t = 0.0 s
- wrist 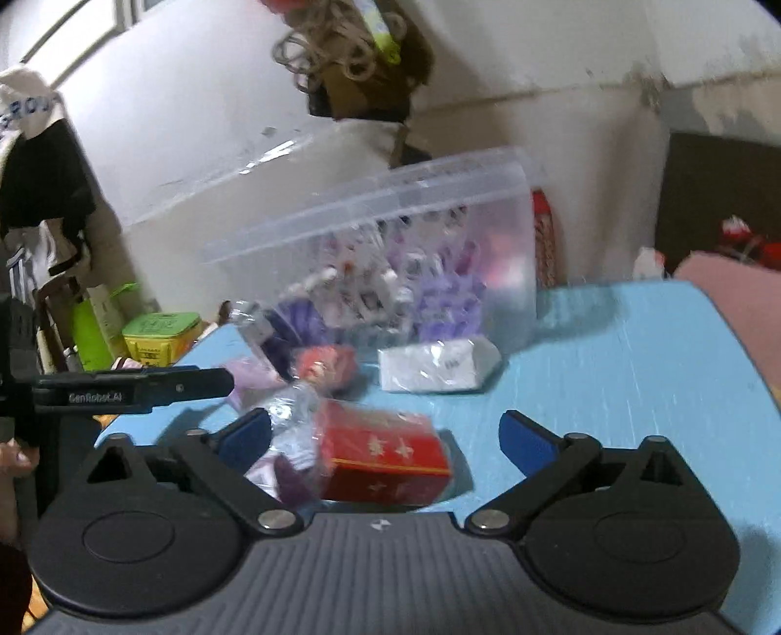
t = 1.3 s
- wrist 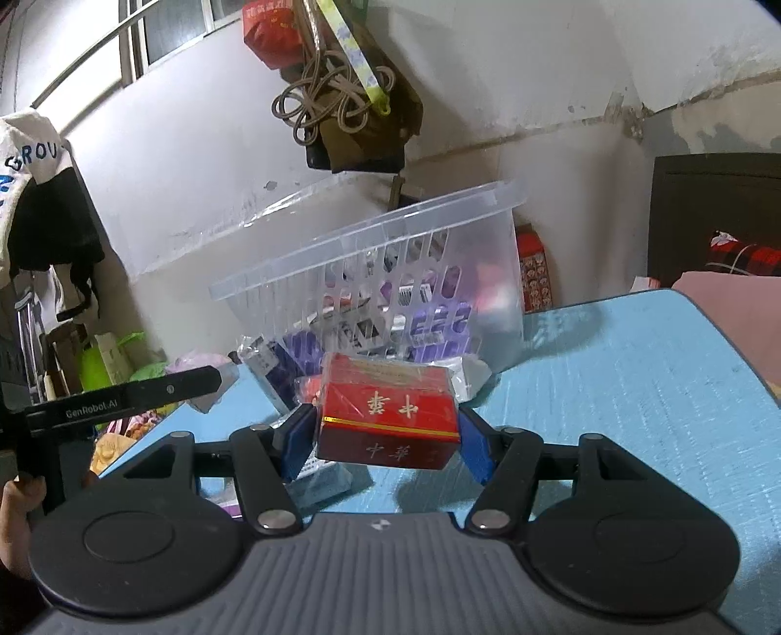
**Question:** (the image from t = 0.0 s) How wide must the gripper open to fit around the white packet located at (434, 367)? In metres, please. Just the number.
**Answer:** 0.033

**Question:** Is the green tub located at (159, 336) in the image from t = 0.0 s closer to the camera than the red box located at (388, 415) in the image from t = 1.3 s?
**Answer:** nope

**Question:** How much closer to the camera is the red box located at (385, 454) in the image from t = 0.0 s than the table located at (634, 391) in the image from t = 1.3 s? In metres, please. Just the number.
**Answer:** 0.056

